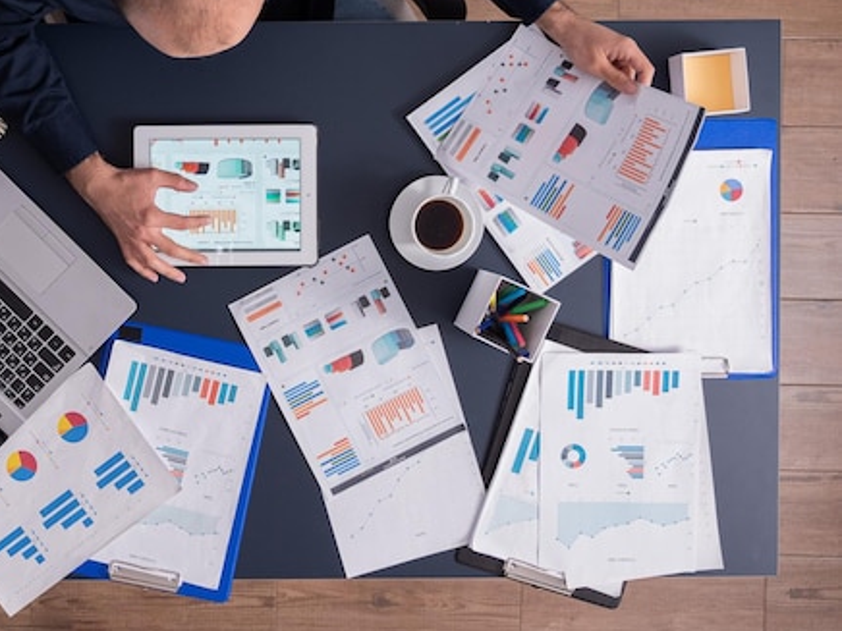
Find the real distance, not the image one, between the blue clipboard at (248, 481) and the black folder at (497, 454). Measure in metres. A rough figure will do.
My estimate is 0.32 m.

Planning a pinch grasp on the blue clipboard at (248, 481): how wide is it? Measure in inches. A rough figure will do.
That'd be about 9 in.

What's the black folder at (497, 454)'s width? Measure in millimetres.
233 mm wide.

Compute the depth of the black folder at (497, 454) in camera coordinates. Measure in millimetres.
2005 mm, roughly.

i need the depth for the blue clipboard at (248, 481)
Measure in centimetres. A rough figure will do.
I'd say 201 cm.

